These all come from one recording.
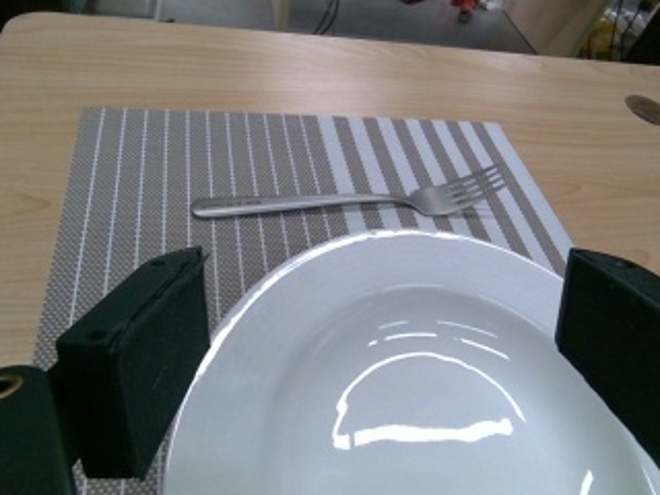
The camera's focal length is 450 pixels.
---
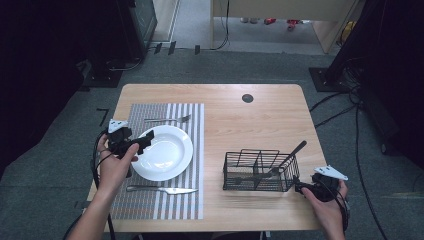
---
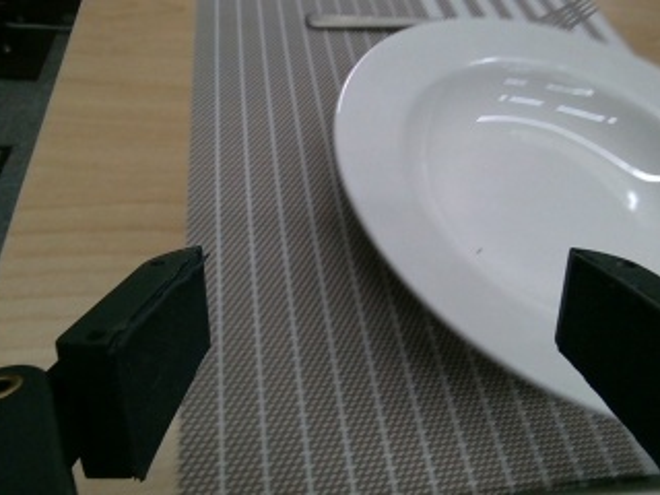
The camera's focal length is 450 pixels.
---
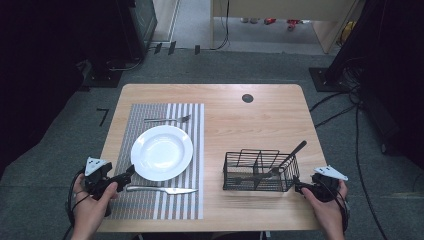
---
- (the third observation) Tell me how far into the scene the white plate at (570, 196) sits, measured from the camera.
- 20.9 cm, roughly.
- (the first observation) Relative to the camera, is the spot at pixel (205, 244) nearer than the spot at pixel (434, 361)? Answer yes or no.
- No
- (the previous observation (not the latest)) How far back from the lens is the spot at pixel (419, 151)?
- Looks like 19.4 cm.
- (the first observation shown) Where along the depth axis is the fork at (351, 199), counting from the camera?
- Roughly 27.1 cm from the viewpoint.
